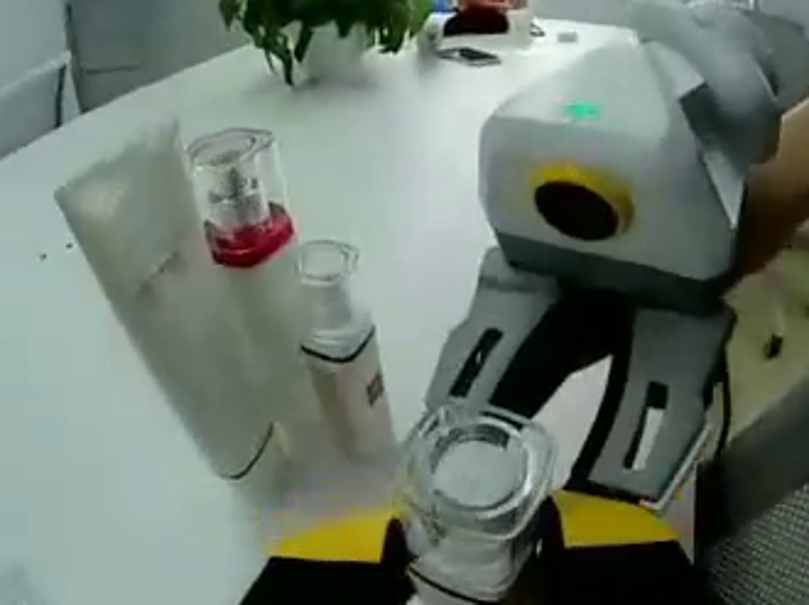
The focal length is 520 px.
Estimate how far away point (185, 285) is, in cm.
17.0
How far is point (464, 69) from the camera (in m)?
0.980
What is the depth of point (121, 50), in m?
2.554
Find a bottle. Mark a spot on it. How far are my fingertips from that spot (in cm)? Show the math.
Where the fingertips would meet: at (459, 461), depth ~ 12.4 cm
Bottle: at (341, 336), depth ~ 20.8 cm
Ahead = object depth - fingertip depth = 20.8 - 12.4 = 8.4 cm
Right of the fingertips ~ -5.0 cm
Down from the fingertips ~ -2.0 cm
Total distance = sqrt(ahead**2 + right**2 + down**2) = sqrt(8.4**2 + (-5.0)**2 + (-2.0)**2) = 10.0 cm
